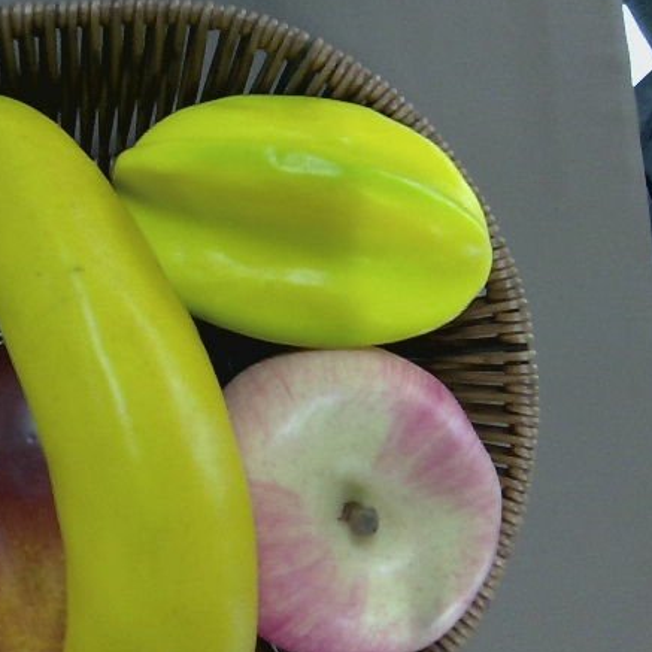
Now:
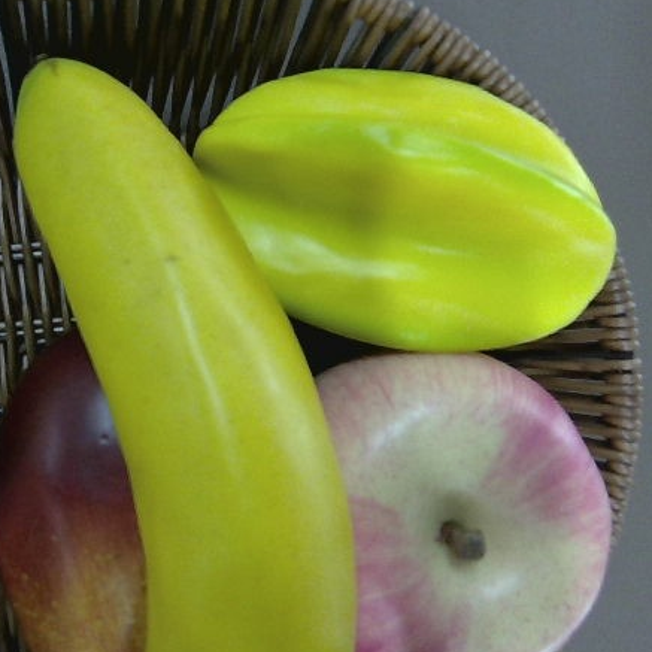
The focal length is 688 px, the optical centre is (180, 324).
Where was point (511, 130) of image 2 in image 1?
[392, 146]
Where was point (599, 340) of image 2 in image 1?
[497, 335]
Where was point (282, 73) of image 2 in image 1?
[198, 101]
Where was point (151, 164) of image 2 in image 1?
[63, 187]
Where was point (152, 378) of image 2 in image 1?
[63, 377]
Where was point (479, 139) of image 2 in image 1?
[361, 155]
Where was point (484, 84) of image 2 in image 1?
[376, 105]
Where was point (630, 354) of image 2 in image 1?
[525, 346]
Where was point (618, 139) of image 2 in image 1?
[521, 151]
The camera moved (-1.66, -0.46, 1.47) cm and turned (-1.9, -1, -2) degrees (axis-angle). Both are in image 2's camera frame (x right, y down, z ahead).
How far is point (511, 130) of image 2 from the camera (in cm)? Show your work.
Match in image 1: (392, 146)
Lens distortion: small
With the camera's turn undone = (392, 146) rotated by (1.9, 1, 2) degrees = (414, 128)
Shift in x = 414 - 511 = -97 px
Pixels from centre = 414 - 180 = 234 px
Depth = (focal length · move right - pixels from centre · move ahead) / shift = (688 · (-1.66) - 234 · 1.47) / (-97) = (-1142.08 - 343.98) / (-97) = -1486.06 / (-97) = 15.3 cm
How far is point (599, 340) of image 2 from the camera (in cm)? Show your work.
Match in image 1: (497, 335)
Lens distortion: small
With the camera's turn undone = (497, 335) rotated by (1.9, 1, 2) degrees = (511, 324)
Shift in x = 511 - 599 = -88 px
Pixels from centre = 511 - 180 = 331 px
Depth = (focal length · move right - pixels from centre · move ahead) / shift = (688 · (-1.66) - 331 · 1.47) / (-88) = (-1142.08 - 486.57) / (-88) = -1628.65 / (-88) = 18.5 cm
